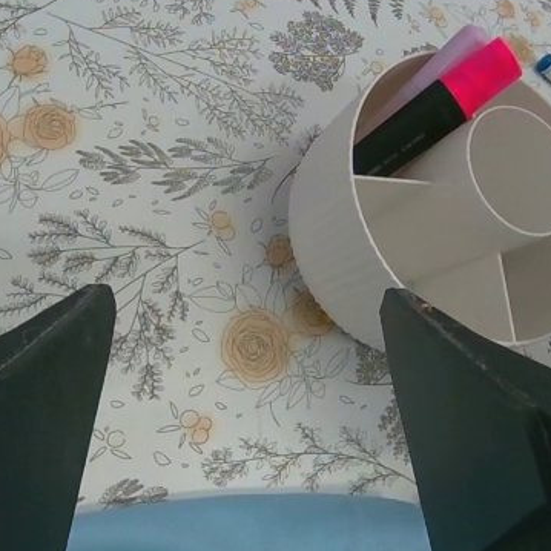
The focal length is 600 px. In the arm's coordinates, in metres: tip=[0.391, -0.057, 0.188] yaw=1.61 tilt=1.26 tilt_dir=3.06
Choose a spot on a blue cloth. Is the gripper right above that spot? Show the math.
Blue cloth: at (258, 541)
Going straight down, the gripper lands at: (129, 377)
Gap right in the image ≈ 0.059 m
Gap up in the image ≈ -0.071 m
Image right, in the arm's axes = (cos(yaw), sin(yaw)) = (cos(1.61), sin(1.61)) = (-0.039, 0.999)
Image up, in the arm's axes = (-sin(yaw), cos(yaw)) = (-0.999, -0.039)
Move = gap right * image right + gap up * image up = 0.059 * (-0.039, 0.999) + (-0.071) * (-0.999, -0.039) = (0.069, 0.062) m
Goal = tip + move = (0.391, -0.057) + (0.069, 0.062) = (0.460, 0.005) m
Distance to move = sqrt(0.069^2 + 0.062^2) = 0.093 m
Lined up (within 0.02 m)? 0.093 >= 0.02, so no
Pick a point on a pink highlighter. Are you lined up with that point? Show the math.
Pink highlighter: at (470, 39)
Going straight down, the gripper lands at: (129, 377)
Gap right in the image ≈ 0.124 m
Gap up in the image ≈ 0.145 m
Image right, in the arm's axes = (cos(yaw), sin(yaw)) = (cos(1.61), sin(1.61)) = (-0.039, 0.999)
Image up, in the arm's axes = (-sin(yaw), cos(yaw)) = (-0.999, -0.039)
Move = gap right * image right + gap up * image up = 0.124 * (-0.039, 0.999) + 0.145 * (-0.999, -0.039) = (-0.150, 0.118) m
Goal = tip + move = (0.391, -0.057) + (-0.150, 0.118) = (0.241, 0.061) m
Distance to move = sqrt((-0.150)^2 + 0.118^2) = 0.191 m
Lined up (within 0.02 m)? 0.191 >= 0.02, so no
